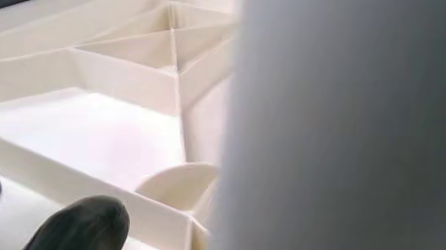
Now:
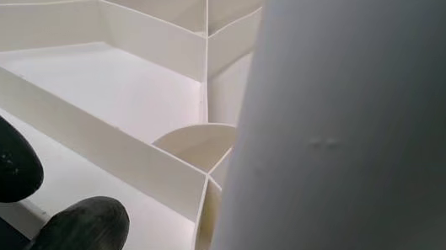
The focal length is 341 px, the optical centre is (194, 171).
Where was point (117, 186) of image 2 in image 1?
hidden
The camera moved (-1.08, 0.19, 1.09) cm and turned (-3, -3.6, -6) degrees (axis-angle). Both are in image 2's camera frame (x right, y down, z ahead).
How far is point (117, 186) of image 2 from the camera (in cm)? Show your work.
In image 1: hidden, so can't triangulate
Depth ≈ 15.0 cm
